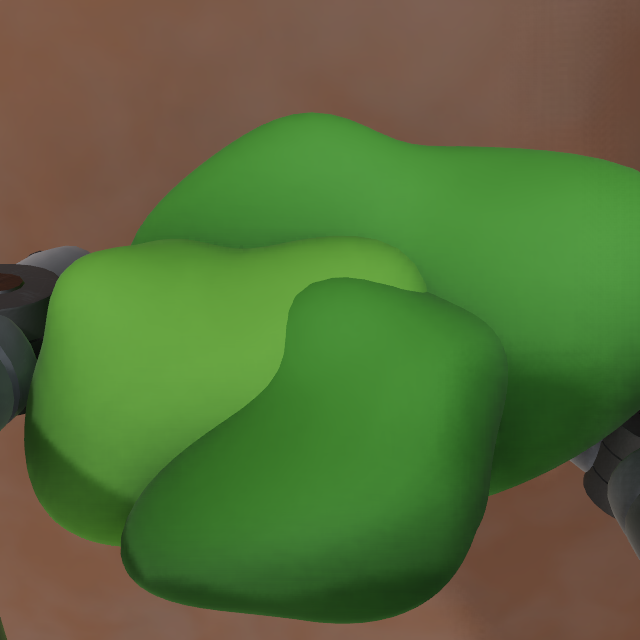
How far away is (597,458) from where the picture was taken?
5.39 inches

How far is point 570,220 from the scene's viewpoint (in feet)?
0.332

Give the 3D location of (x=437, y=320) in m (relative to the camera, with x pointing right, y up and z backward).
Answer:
(0.019, 0.000, -0.098)

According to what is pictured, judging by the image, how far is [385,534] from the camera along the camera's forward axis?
0.075 m

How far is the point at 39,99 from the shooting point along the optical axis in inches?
8.39

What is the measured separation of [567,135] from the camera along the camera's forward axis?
209mm

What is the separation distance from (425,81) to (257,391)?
148 mm

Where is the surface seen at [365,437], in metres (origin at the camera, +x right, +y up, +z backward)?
(0.006, -0.016, -0.081)

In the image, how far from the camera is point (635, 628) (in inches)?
12.08

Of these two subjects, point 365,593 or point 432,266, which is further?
point 432,266

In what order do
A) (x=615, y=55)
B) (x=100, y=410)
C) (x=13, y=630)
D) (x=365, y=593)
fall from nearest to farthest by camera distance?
(x=365, y=593)
(x=100, y=410)
(x=615, y=55)
(x=13, y=630)

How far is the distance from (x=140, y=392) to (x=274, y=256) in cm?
3.3

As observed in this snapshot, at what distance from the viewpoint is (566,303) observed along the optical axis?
0.334ft

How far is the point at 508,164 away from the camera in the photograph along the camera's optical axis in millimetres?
110

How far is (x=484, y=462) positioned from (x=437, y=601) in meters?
0.247

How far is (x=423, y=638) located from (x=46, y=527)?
7.86 inches

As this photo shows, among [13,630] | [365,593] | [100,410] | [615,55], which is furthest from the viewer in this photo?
[13,630]

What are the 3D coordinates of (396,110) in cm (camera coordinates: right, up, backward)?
(2.6, 7.1, -20.8)

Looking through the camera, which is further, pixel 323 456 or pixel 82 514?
pixel 82 514

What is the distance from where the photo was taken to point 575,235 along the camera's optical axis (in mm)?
101

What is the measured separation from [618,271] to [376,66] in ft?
0.431

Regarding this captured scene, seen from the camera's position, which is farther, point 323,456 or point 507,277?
point 507,277

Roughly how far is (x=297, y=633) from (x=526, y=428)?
0.851 ft
